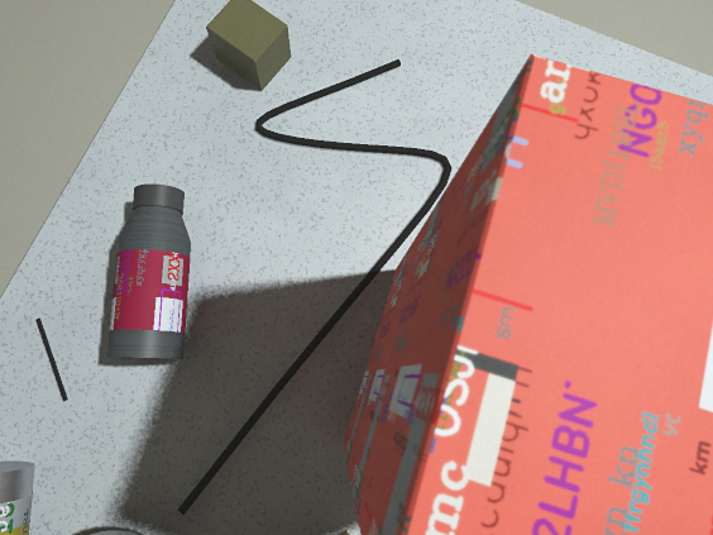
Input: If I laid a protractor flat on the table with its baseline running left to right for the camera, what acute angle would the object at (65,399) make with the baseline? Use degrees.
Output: 65°
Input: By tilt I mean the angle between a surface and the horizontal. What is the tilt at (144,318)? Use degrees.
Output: 11°
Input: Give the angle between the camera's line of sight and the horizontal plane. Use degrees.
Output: 79°
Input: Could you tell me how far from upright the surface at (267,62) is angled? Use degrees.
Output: 0°
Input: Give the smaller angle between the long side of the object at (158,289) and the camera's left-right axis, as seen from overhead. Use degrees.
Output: 90°
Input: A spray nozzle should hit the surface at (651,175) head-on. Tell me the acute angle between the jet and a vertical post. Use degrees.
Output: 0°
